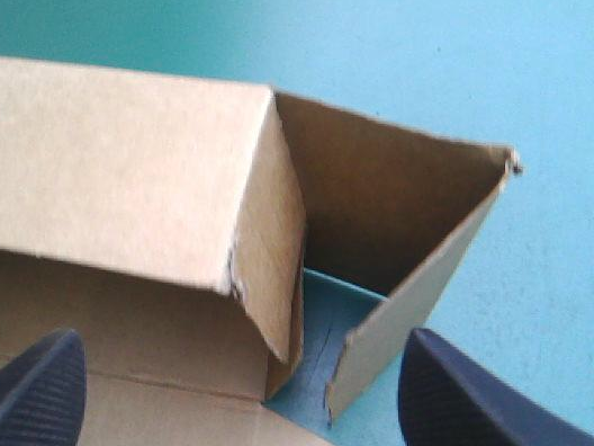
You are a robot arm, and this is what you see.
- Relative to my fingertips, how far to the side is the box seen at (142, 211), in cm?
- Left by 3.7 centimetres
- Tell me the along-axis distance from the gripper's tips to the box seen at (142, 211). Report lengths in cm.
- 10.3 centimetres
